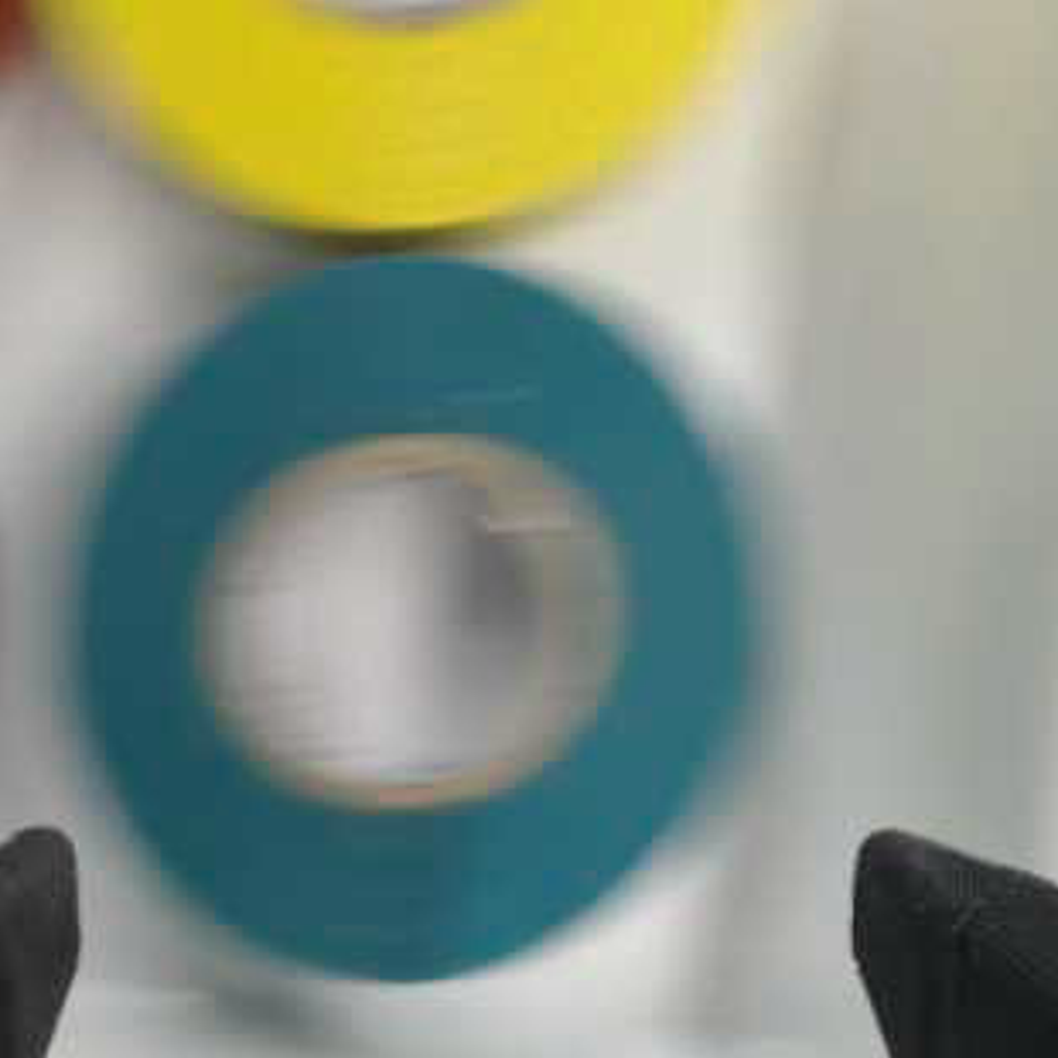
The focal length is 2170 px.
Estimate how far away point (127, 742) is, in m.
0.22
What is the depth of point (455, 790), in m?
0.22
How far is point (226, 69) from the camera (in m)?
0.22
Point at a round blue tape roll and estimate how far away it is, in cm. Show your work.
Position in the image: (401, 346)
Edges: (163, 861), (651, 374)
Span in pixels = sqrt((651 - 163)**2 + (861 - 374)**2) = 689 px
Real span ~ 6.8 cm
Distance = focal length * real span / span in pixels = 2170 * 6.8 / 689 = 21.4 cm
